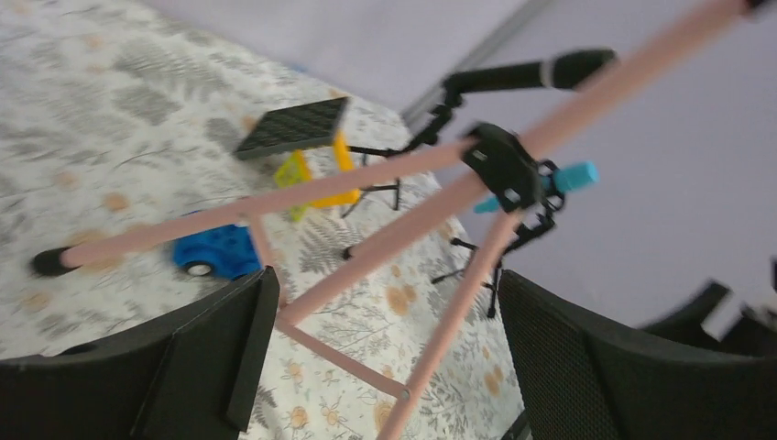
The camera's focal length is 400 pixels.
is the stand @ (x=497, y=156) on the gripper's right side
yep
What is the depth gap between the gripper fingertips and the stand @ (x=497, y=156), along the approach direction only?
about 9.8 cm
